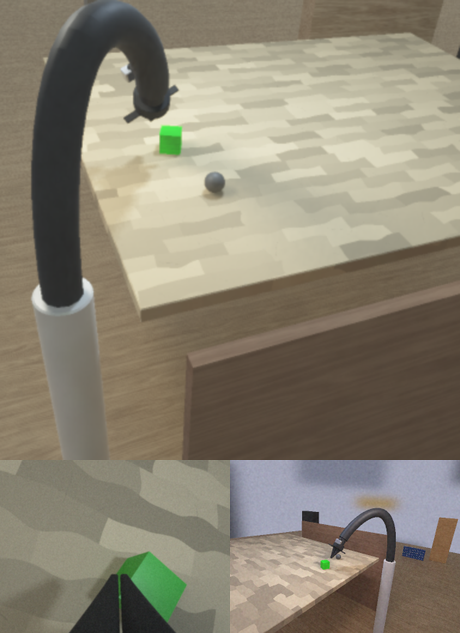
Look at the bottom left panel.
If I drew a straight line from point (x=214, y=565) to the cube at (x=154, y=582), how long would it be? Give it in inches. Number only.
5.3
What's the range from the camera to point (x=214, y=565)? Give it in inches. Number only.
9.6
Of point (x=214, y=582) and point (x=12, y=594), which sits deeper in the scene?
point (x=214, y=582)
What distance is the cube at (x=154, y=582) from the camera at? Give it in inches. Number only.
6.1
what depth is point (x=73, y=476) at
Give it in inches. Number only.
7.8
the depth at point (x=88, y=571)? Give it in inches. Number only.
7.2
